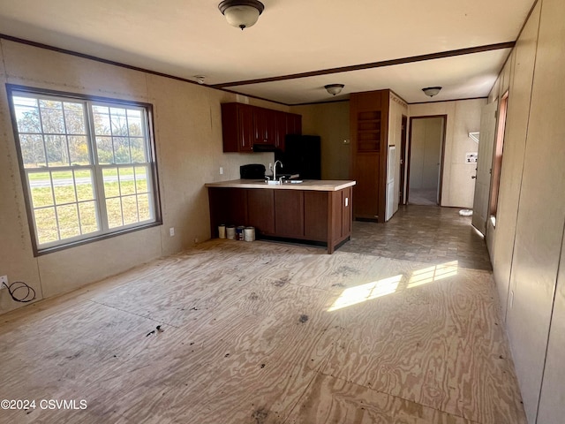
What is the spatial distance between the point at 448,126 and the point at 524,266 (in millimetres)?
6264

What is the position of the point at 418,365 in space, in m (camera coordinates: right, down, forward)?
(0.90, 1.02, 2.09)

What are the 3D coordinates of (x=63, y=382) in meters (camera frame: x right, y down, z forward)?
(-1.41, 1.10, 2.02)

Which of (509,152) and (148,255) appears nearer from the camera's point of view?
(509,152)

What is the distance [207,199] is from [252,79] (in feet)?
6.72

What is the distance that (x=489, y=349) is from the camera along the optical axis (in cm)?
224

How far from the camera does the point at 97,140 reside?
3.66 m

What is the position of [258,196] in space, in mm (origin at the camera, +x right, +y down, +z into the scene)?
(-393, -250, 5082)

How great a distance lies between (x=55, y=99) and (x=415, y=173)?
10327 mm

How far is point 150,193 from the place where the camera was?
4.35 meters

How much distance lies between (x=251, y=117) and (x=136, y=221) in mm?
2780

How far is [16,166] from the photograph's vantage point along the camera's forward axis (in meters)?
2.96

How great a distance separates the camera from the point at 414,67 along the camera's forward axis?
4219 mm

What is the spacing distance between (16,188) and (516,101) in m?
4.68

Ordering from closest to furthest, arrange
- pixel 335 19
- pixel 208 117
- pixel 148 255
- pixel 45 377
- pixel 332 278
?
pixel 45 377 → pixel 335 19 → pixel 332 278 → pixel 148 255 → pixel 208 117

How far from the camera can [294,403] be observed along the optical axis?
5.95 ft

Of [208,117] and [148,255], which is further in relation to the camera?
[208,117]

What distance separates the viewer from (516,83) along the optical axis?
294 centimetres

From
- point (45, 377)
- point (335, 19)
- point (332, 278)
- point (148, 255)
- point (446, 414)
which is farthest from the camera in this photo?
point (148, 255)

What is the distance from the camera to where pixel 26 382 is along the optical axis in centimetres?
202

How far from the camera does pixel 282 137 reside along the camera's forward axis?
271 inches

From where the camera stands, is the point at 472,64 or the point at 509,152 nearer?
the point at 509,152

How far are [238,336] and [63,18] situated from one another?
9.51ft
